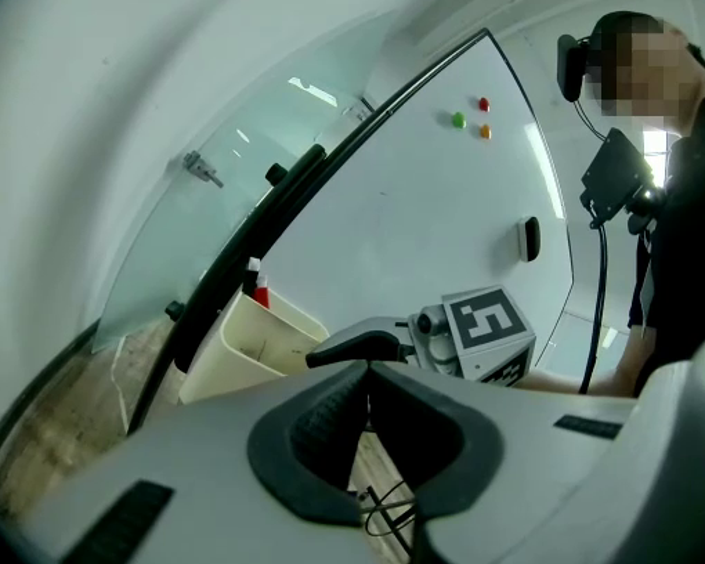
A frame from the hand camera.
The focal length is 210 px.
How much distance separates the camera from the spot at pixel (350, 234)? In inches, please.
10.1 in
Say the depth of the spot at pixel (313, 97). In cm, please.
92.9 cm
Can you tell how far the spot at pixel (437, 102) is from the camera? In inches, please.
9.5 in
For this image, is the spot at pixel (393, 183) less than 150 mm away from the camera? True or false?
false
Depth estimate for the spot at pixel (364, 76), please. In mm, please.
1130 mm
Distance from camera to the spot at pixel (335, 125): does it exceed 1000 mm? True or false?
true
